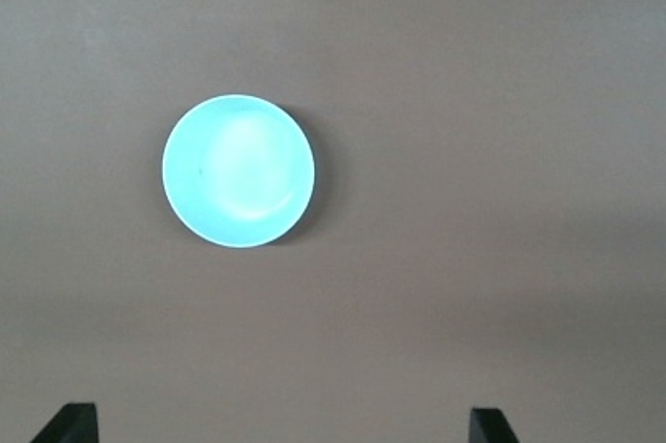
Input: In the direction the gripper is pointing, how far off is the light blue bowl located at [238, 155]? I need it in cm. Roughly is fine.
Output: Around 38 cm forward.
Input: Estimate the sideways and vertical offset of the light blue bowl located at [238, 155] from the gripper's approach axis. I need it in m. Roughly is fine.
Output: It's 0.06 m left and 0.05 m up.
